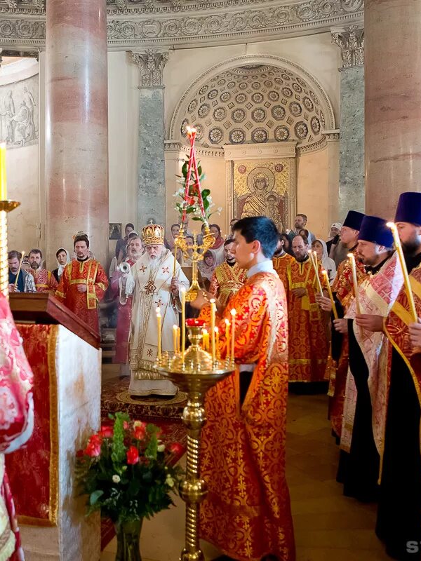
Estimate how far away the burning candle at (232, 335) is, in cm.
309.0
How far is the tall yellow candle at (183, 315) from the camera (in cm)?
280.3
